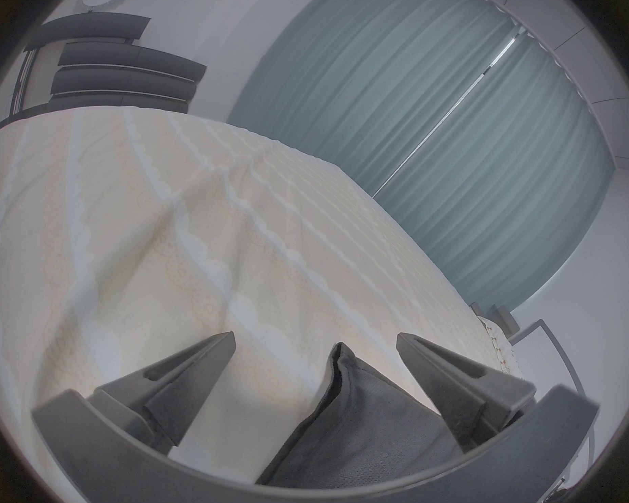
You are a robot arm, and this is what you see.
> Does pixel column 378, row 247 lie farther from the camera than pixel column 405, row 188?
Nope.
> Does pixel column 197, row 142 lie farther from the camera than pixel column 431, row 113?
Nope.
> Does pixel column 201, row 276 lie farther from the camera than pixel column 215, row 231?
Nope.
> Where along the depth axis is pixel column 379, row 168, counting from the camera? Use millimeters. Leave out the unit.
1160
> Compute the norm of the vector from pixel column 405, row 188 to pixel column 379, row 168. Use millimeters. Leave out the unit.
233
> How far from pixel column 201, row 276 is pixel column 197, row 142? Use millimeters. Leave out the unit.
232
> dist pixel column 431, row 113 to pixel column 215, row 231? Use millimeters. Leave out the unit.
1495
